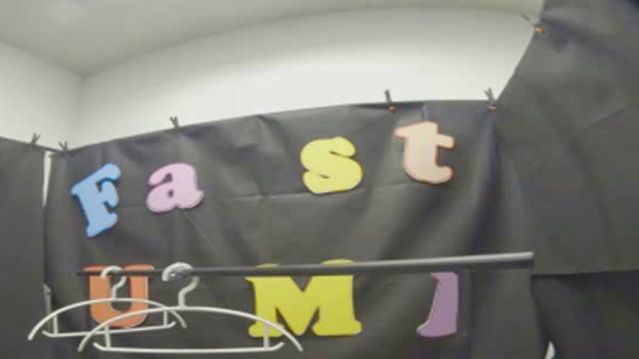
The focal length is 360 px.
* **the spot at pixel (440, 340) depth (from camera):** 89.1 cm
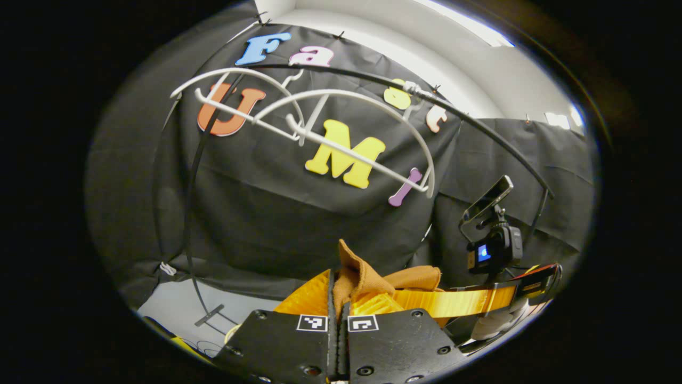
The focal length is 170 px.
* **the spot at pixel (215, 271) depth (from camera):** 74.1 cm
